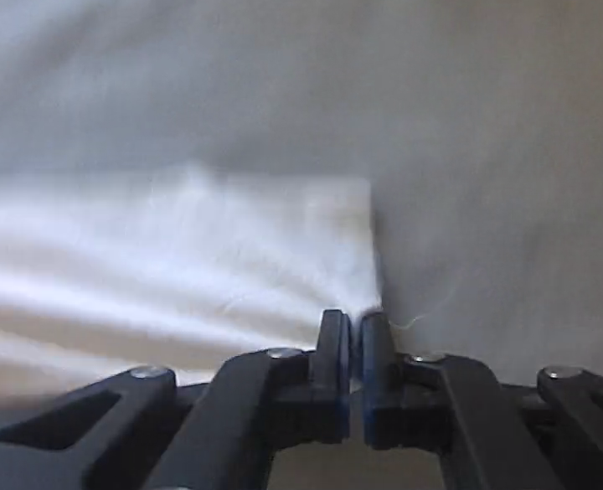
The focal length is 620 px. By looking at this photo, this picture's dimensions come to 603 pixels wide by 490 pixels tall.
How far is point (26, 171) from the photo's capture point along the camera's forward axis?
267mm

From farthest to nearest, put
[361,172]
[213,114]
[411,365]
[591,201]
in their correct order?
1. [213,114]
2. [361,172]
3. [591,201]
4. [411,365]

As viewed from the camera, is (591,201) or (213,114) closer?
(591,201)

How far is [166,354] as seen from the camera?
0.209 metres

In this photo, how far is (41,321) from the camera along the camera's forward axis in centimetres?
22.3

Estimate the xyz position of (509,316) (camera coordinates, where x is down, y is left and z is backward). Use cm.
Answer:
(2.4, -6.8, -19.7)

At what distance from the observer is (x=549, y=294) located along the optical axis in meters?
0.198

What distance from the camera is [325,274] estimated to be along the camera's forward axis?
8.53 inches

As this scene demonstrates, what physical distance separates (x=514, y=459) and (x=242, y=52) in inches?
9.83

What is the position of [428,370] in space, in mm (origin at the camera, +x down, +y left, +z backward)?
(21, -21, -103)

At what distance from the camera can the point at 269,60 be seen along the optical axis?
0.277 m

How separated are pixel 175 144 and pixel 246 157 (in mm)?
34

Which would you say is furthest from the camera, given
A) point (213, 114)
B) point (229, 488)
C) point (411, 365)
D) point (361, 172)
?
point (213, 114)

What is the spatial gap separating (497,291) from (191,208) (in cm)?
11.9

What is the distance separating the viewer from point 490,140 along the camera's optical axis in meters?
0.234

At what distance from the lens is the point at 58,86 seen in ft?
0.967

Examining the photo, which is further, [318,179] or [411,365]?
[318,179]

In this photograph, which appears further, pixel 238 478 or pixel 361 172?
pixel 361 172

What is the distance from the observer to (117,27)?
31.0 cm

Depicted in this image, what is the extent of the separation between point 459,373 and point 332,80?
0.191 meters

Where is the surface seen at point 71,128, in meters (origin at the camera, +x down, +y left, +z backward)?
(-0.052, 0.109, -0.276)

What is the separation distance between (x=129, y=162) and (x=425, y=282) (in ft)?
0.441

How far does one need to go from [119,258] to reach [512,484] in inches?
7.68
